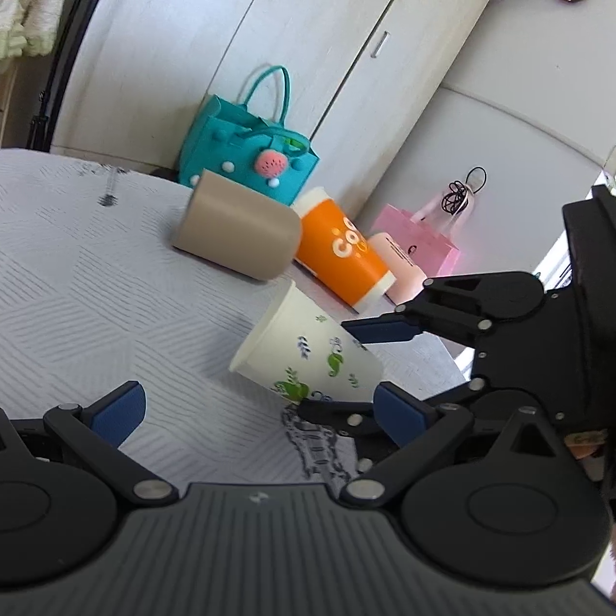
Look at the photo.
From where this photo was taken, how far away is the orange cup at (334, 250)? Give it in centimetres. ~37.6 centimetres
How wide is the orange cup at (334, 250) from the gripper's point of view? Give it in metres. ~0.070 metres
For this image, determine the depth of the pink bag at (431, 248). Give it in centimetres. ~91.4 centimetres
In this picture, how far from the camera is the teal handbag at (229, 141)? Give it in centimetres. ~72.8 centimetres
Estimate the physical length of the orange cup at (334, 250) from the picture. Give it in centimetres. ~13.8 centimetres
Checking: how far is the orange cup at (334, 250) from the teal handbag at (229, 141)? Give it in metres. ~0.477 metres
